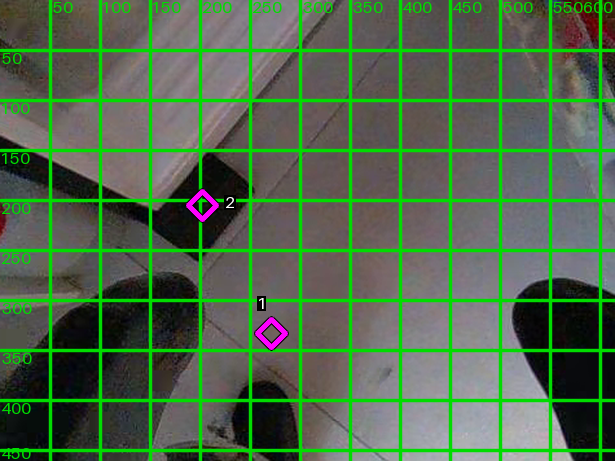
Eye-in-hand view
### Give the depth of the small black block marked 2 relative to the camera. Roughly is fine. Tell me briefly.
63 centimeters.

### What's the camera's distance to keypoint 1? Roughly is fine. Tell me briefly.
Keypoint 1 sits about 67 centimeters away.

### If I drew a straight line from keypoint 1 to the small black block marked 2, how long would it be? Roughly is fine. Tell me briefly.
19 centimeters

